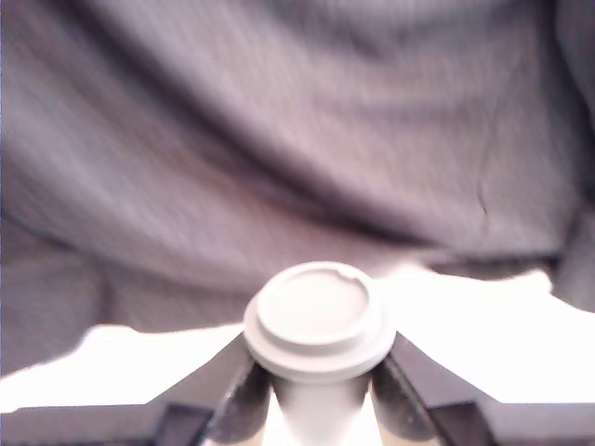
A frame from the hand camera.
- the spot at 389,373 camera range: 94 millimeters.
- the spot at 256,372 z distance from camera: 98 millimeters.
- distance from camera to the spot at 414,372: 89 millimeters.
